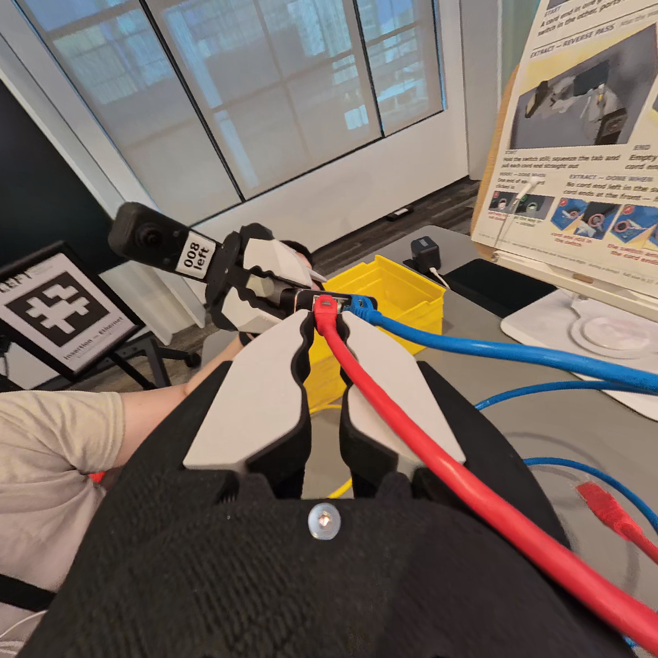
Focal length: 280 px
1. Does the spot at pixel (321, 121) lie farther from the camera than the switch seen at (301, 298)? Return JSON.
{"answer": true}
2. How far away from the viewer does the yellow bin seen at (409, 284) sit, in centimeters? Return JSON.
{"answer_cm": 50.2}
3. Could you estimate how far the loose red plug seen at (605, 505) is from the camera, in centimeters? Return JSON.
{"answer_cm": 23.0}
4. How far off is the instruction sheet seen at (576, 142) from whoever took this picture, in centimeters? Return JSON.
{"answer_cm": 27.3}
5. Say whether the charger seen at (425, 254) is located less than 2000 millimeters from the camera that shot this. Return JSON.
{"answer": true}
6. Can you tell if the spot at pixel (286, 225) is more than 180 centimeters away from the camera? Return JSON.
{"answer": true}
